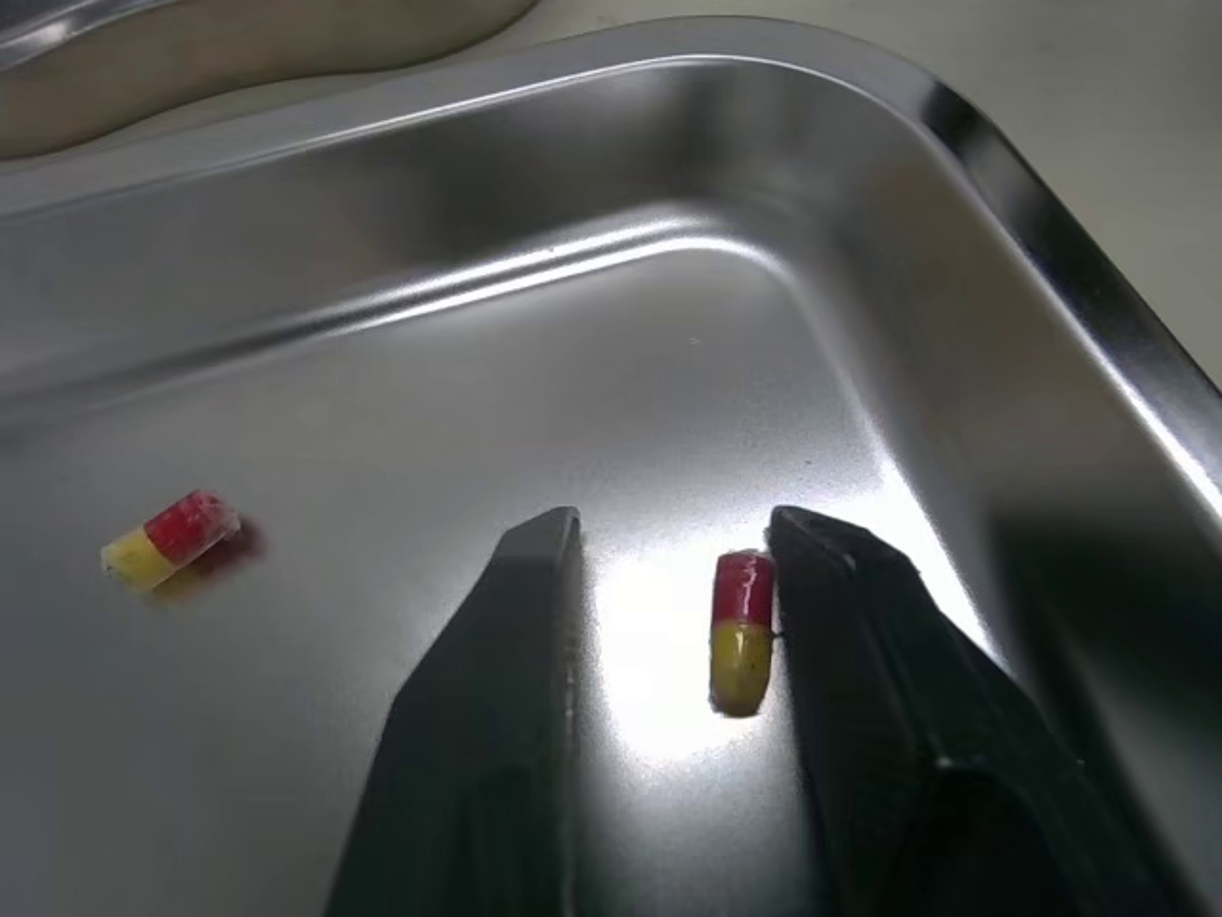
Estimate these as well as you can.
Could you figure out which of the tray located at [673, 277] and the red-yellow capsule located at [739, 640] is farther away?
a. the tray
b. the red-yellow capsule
a
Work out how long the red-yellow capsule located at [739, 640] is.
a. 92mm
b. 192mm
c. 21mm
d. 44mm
c
